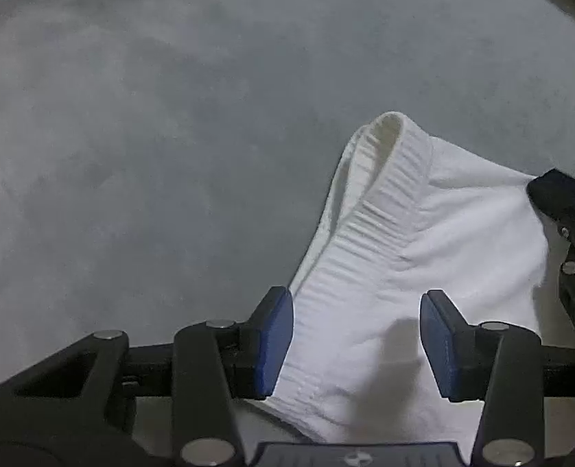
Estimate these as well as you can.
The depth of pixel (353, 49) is 0.236 m.
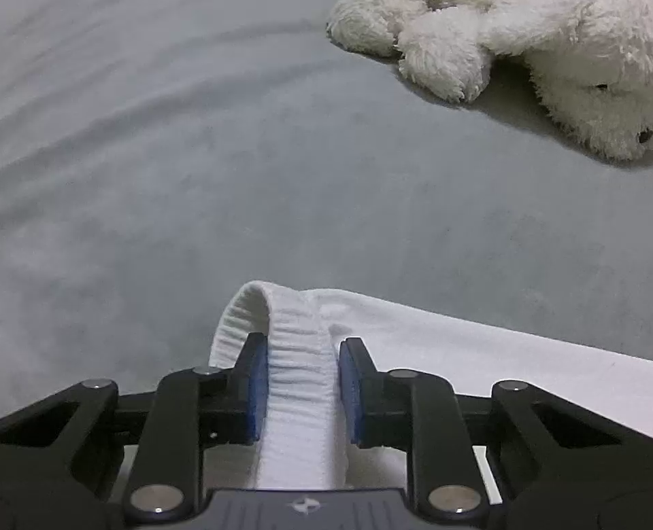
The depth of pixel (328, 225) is 0.218 m.
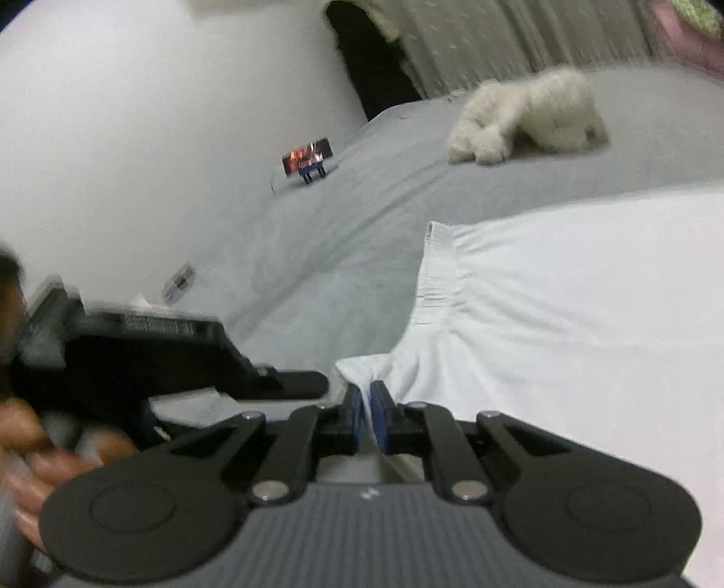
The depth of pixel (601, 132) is 0.335 m.
